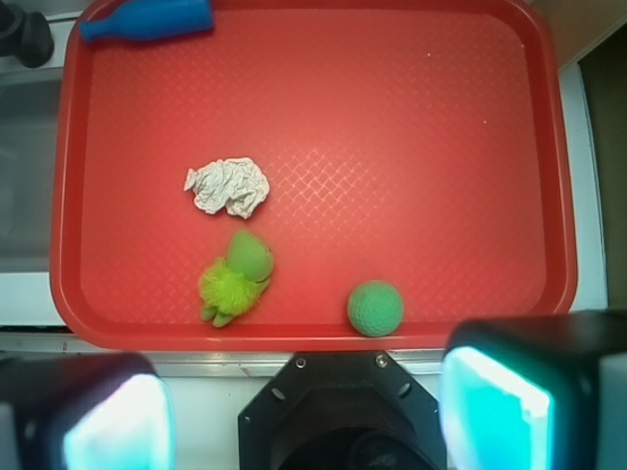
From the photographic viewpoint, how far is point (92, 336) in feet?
0.886

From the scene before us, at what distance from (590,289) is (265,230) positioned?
28.1cm

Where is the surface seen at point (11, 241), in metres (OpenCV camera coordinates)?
(-0.259, 0.005, 0.301)

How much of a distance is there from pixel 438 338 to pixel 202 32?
31.9cm

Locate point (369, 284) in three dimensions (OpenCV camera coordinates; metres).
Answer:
(0.042, 0.037, 0.279)

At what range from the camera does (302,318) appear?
28.7cm

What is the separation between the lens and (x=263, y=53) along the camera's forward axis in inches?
12.48

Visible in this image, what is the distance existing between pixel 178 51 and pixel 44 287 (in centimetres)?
22.9

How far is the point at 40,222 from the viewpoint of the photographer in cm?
30.2

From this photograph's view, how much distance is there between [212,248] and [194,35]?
18.7cm

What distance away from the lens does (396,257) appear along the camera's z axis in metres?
0.296

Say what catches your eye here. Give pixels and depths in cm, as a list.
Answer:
- white paper (230, 186): 29.1 cm
- blue bottle (152, 15): 29.9 cm
- fuzzy green plush toy (237, 280): 26.9 cm
- red tray (443, 137): 31.1 cm
- green ball (375, 308): 26.8 cm

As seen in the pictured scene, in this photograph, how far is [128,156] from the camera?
303 mm

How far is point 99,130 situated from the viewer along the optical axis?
0.306 m

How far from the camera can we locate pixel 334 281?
291 mm
